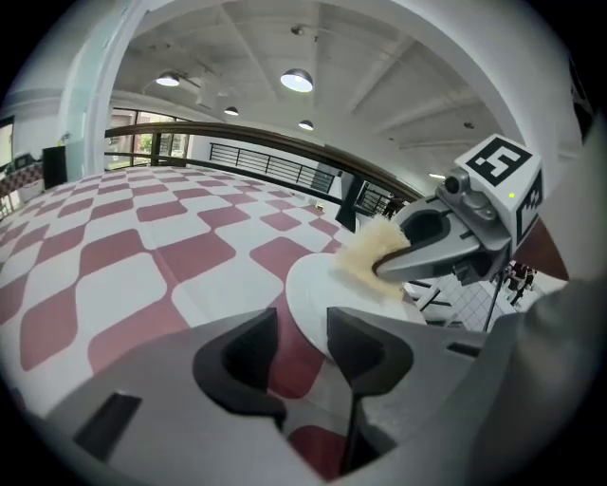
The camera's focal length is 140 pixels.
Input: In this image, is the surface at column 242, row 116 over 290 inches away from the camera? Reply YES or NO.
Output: NO
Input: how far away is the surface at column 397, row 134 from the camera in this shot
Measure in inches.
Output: 142.8 inches
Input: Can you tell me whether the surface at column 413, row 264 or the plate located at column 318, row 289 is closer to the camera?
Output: the surface at column 413, row 264
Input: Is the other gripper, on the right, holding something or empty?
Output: It is holding a fluffy, cream-coloured item.
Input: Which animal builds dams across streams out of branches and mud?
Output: The beaver
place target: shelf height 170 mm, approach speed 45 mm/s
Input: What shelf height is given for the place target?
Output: 170 mm
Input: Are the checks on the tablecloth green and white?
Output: No, they are red and white.
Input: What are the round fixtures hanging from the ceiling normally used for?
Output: Lighting the room
